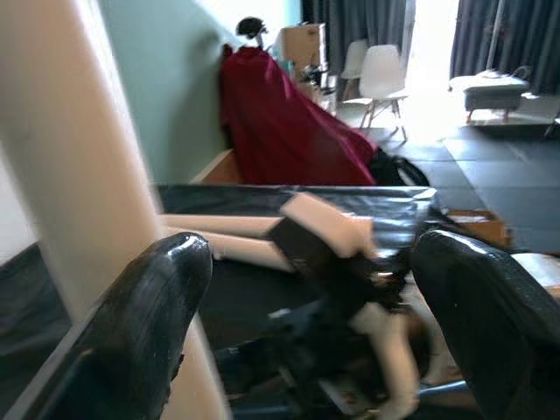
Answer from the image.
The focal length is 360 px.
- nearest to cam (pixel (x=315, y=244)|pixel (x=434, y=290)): pixel (x=434, y=290)
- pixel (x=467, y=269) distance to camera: 3.0 inches
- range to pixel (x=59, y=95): 3.2 inches
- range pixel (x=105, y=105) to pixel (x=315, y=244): 3.3 inches
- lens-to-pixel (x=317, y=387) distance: 6.2 inches
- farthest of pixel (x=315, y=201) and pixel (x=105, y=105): pixel (x=315, y=201)
